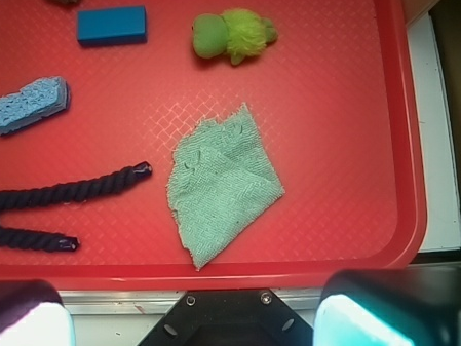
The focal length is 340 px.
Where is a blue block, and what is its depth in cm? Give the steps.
Position in the image: (111, 26)
Edges: (77, 28), (146, 24)
Span in the image = √((146 - 77)² + (28 - 24)²) = 69 px
True span ≈ 6.1 cm
Distance = focal length × true span / span in the image = 340 × 6.1 / 69 = 30.1 cm
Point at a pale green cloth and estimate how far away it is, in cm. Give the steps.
Position in the image: (220, 181)
Edges: (195, 130), (240, 232)
Span in the image = √((240 - 195)² + (232 - 130)²) = 111 px
True span ≈ 9.4 cm
Distance = focal length × true span / span in the image = 340 × 9.4 / 111 = 28.8 cm
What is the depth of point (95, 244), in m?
0.289
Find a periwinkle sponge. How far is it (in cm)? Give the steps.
Position in the image: (30, 106)
Edges: (21, 89), (35, 122)
Span in the image = √((35 - 21)² + (122 - 89)²) = 36 px
True span ≈ 3.0 cm
Distance = focal length × true span / span in the image = 340 × 3.0 / 36 = 28.3 cm
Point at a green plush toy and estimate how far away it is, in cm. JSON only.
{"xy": [231, 35], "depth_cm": 27.3}
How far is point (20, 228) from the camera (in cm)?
28.7
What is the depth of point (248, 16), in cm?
27.3
